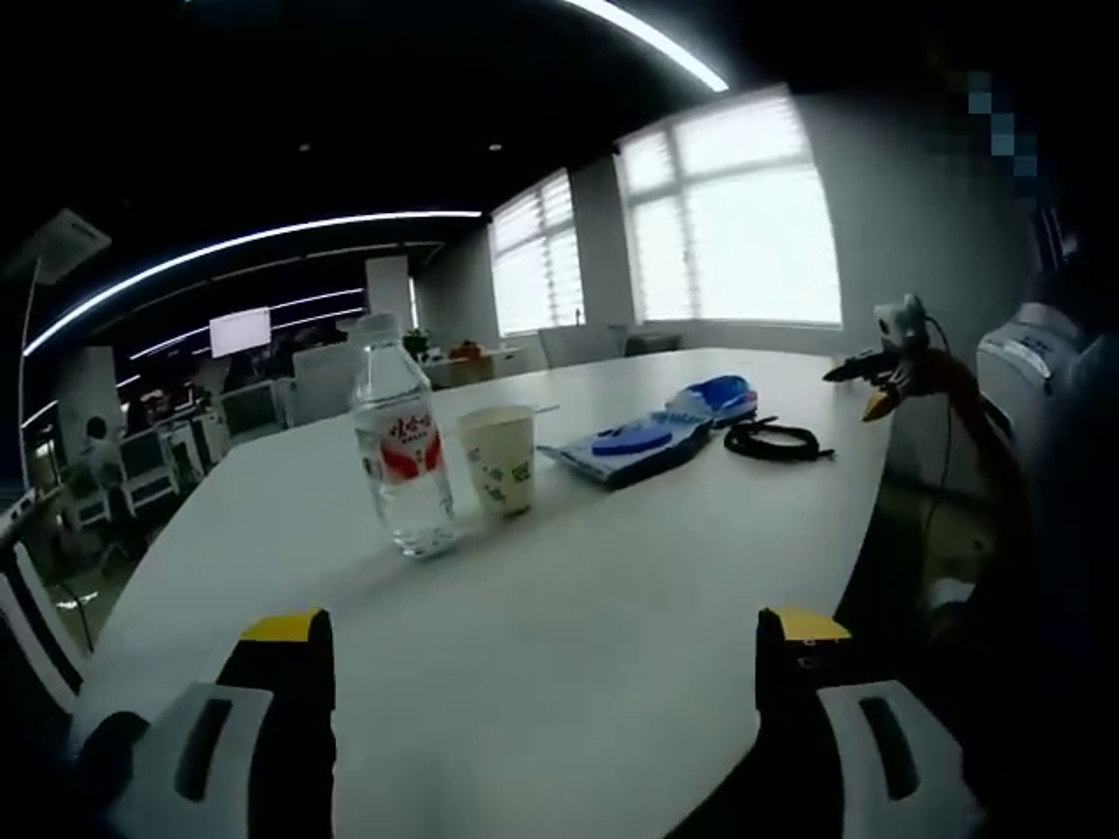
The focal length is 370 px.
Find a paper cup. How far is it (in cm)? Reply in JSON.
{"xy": [502, 458], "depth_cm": 29.4}
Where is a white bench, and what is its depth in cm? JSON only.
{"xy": [577, 612], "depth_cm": 19.4}
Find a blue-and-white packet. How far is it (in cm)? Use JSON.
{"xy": [626, 444], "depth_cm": 40.2}
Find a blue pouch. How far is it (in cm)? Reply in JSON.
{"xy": [722, 395], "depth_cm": 53.7}
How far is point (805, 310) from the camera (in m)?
1.914
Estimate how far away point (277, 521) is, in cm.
31.9
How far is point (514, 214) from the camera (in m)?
4.019
